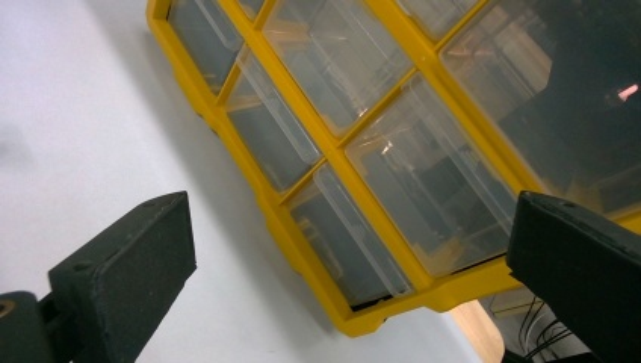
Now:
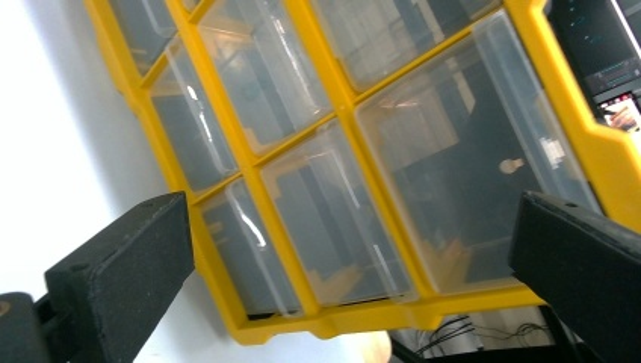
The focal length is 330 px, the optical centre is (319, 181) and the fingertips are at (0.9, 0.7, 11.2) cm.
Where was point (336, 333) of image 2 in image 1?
[455, 303]
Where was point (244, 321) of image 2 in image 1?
[348, 313]
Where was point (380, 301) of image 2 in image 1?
[495, 259]
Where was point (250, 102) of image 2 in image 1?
[318, 94]
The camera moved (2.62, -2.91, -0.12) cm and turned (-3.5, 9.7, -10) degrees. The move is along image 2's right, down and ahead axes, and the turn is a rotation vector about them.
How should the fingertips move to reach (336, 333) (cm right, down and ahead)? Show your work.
Same point in image 1: (455, 303)
Lens distortion: small
Corrected for the turn = (455, 303) rotated by (3.5, -9.7, 10) degrees = (372, 291)
Parallax in y = 291 - 333 = -42 px
Pixels from centre = 291 - 181 = 110 px
Depth = (focal length · move down - pixels from centre · move ahead) / parallax = (330 · (-2.91) - 110 · (-0.12)) / (-42) = (-960.3 - (-13.2)) / (-42) = -947.1 / (-42) = 22.6 cm
Right of the camera = (x - centre x) · depth / focal length = (336 - 319) · 22.6 / 330 = 1.2 cm
Down from the camera = (y - centre y) · depth / focal length = (333 - 181) · 22.6 / 330 = 10.4 cm
Offset = (right, down, depth) - fingertips = (1.2, 10.4, 22.6) - (0.9, 0.7, 11.2) = (0.3, 9.7, 11.4) cm
Between the fingers? no
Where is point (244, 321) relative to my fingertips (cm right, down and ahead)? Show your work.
Same point in image 1: (348, 313)
Lens distortion: small
Corrected for the turn = (348, 313) rotated by (3.5, -9.7, 10) degrees = (271, 289)
Parallax in y = 289 - 321 = -32 px
Pixels from centre = 289 - 181 = 108 px
Depth = (focal length · move down - pixels from centre · move ahead) / parallax = (330 · (-2.91) - 108 · (-0.12)) / (-32) = (-960.3 - (-12.96)) / (-32) = -947.34 / (-32) = 29.6 cm
Right of the camera ≈ -6.8 cm
Down from the camera ≈ 12.7 cm
Offset = (right, down, depth) - fingertips = (-6.8, 12.7, 29.6) - (0.9, 0.7, 11.2) = (-7.7, 12.0, 18.4) cm
Between the fingers? no
